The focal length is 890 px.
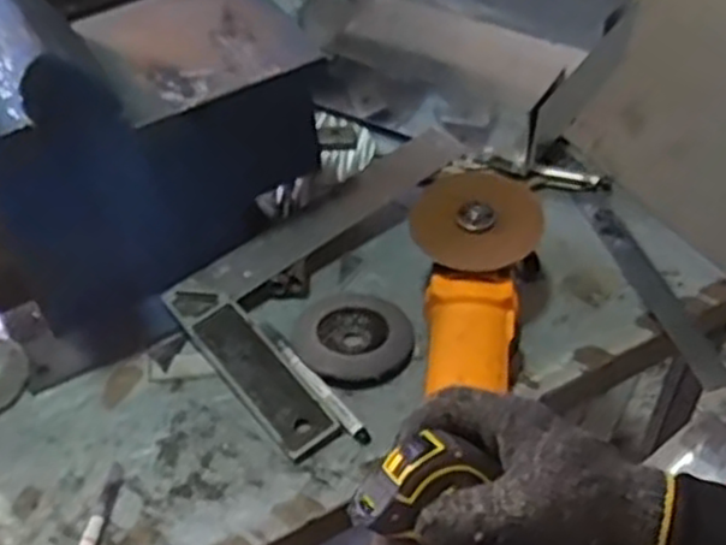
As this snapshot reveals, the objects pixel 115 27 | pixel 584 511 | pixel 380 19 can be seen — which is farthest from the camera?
pixel 380 19

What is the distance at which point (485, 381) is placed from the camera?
610 millimetres

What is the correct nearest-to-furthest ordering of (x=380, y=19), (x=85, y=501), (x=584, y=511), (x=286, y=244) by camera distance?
(x=584, y=511), (x=85, y=501), (x=286, y=244), (x=380, y=19)

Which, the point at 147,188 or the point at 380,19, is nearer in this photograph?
the point at 147,188

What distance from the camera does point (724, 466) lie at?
53.7 cm

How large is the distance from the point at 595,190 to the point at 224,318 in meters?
0.354

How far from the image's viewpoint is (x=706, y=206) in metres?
1.442

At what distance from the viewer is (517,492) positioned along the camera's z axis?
1.513 feet

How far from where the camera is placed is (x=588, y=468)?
47.3cm

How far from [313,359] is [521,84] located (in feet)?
1.639

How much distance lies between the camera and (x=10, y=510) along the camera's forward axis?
0.626 metres

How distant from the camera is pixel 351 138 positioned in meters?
0.878

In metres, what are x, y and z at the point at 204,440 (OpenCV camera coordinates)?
(-0.118, 0.126, 0.658)

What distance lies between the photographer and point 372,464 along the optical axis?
0.639m

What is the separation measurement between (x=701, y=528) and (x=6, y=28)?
0.515 m

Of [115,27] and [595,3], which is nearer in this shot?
[115,27]

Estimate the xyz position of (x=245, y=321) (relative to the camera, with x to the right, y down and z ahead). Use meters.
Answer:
(-0.093, 0.039, 0.703)

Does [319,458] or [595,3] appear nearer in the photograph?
[319,458]

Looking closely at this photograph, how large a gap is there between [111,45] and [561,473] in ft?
1.494

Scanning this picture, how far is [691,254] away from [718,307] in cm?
6.1

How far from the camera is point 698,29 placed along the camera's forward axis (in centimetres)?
124.7

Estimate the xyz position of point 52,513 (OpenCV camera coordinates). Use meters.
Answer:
(-0.222, 0.172, 0.624)

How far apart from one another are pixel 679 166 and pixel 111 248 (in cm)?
102.3
